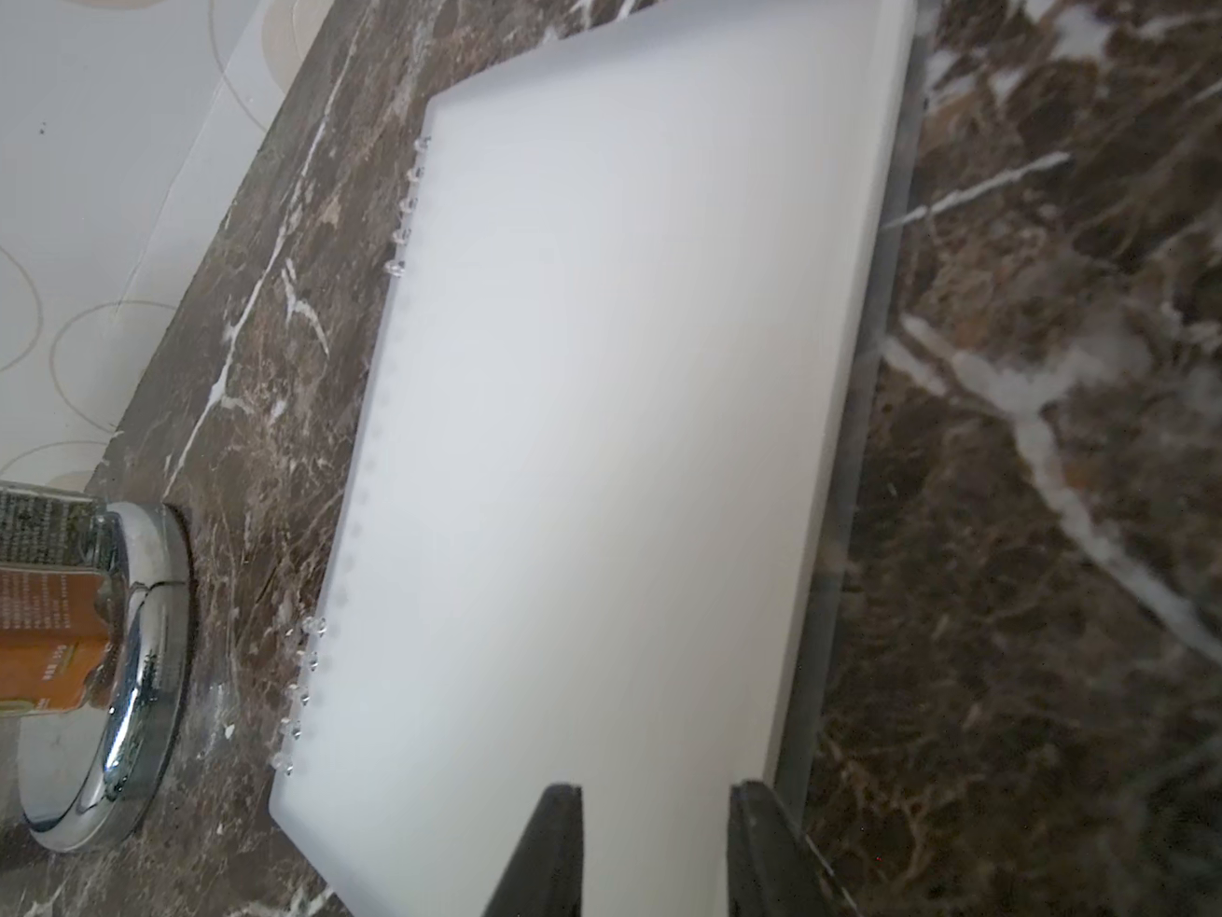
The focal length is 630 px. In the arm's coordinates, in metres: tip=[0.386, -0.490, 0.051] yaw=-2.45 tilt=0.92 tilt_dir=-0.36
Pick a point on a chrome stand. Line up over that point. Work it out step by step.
Chrome stand: pixel (90, 754)
Going straight down, the gripper lands at: (735, 789)
Offset right in the picture ≈ -0.284 m
Offset up in the picture ≈ -0.011 m (as if seen from straight overhead; perspective puts the point's pixel above the landing spot)
Picture right, in the arm's axes = (cos(yaw), sin(yaw)) = (cos(-2.45), sin(-2.45)) = (-0.770, -0.638)
Picture up, in the arm's axes = (-sin(yaw), cos(yaw)) = (0.638, -0.770)
Move = offset right × picture right + offset up × picture up = -0.284 × (-0.770, -0.638) + (-0.011) × (0.638, -0.770) = (0.212, 0.190) m
Target = tip + move = (0.386, -0.490) + (0.212, 0.190) = (0.598, -0.300) m
Length of the move = √(0.212² + 0.190²) = 0.285 m
Lined up before the move (within 0.02 m)? 0.285 ≥ 0.02, so no
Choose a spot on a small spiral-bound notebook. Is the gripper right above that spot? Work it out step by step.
Small spiral-bound notebook: pixel (575, 555)
Going straight down, the gripper lands at: (735, 789)
Offset right in the picture ≈ -0.040 m
Offset up in the picture ≈ 0.045 m
Picture right, in the arm's axes = (cos(yaw), sin(yaw)) = (cos(-2.45), sin(-2.45)) = (-0.770, -0.638)
Picture up, in the arm's axes = (-sin(yaw), cos(yaw)) = (0.638, -0.770)
Move = offset right × picture right + offset up × picture up = -0.040 × (-0.770, -0.638) + 0.045 × (0.638, -0.770) = (0.060, -0.009) m
Target = tip + move = (0.386, -0.490) + (0.060, -0.009) = (0.446, -0.499) m
Length of the move = √(0.060² + (-0.009)²) = 0.061 m
Lined up (within 0.02 m)? 0.061 ≥ 0.02, so no
